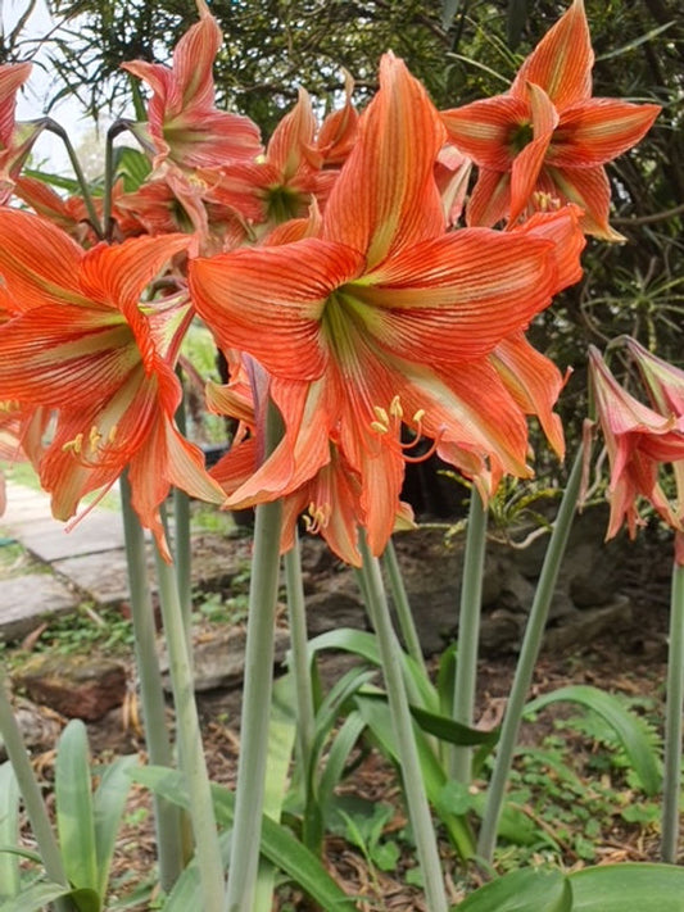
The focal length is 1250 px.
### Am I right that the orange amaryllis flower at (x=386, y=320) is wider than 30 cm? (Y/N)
N

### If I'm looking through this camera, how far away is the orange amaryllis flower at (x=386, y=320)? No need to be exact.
~51 cm

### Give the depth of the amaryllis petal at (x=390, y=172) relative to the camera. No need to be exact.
~47 cm

